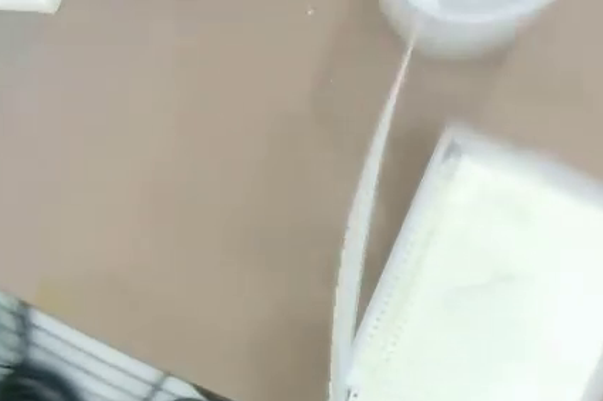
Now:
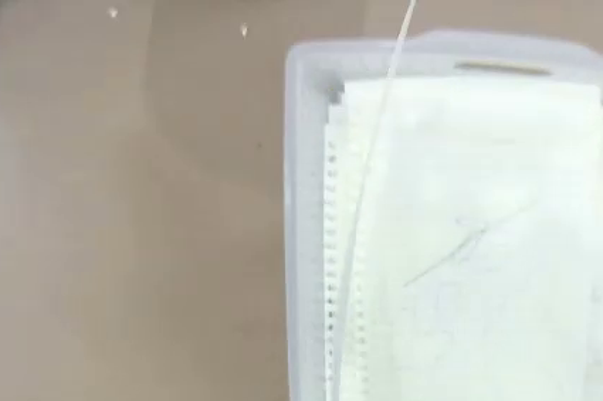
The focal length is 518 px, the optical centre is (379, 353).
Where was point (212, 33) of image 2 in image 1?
[377, 62]
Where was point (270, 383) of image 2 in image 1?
[317, 323]
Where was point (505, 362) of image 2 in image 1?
[486, 364]
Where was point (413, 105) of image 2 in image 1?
[497, 186]
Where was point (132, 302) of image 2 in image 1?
[235, 228]
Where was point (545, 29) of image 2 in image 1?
[596, 160]
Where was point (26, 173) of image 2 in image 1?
[180, 92]
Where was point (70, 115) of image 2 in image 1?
[239, 66]
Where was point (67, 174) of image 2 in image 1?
[218, 111]
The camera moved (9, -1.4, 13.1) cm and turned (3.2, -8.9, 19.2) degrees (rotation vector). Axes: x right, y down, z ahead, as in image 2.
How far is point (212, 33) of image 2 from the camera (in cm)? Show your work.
Match in image 1: (377, 62)
Lens distortion: too large to triangulate
Depth by eye ≈ 27.8 cm
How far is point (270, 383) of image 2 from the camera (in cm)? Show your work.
Match in image 1: (317, 323)
Lens distortion: small
Corrected for the turn = (317, 323) rotated by (-3.2, 8.9, -19.2) degrees = (395, 360)
Parallax in x = 395 - 270 = 125 px
Pixels from centre = 395 - 379 = 16 px
Depth = (focal length × move right - pixels from centre × move ahead) / parallax = (518 × 9 - 16 × 13.1) / 125 = (4662 - 209.6) / 125 = 4452.4 / 125 = 35.6 cm
